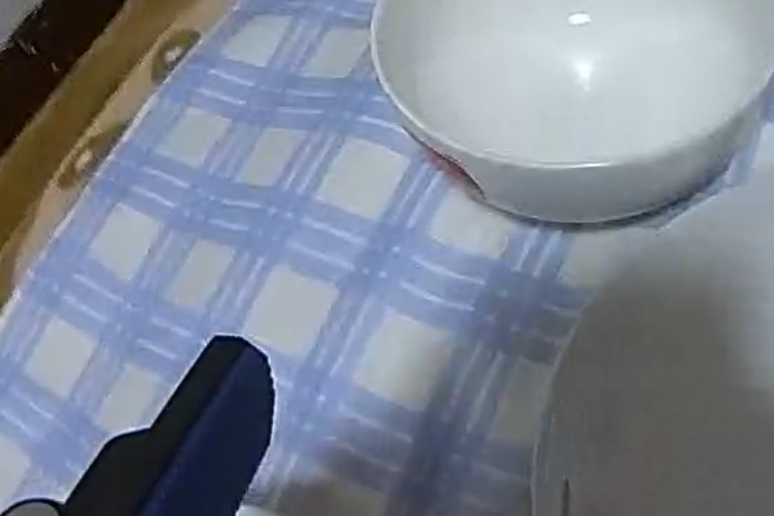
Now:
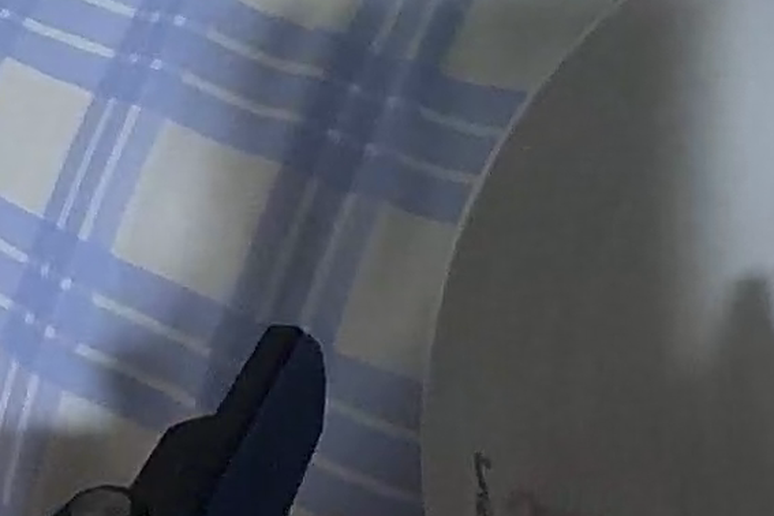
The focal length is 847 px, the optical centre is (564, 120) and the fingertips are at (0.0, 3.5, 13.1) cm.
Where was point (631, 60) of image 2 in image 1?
[663, 272]
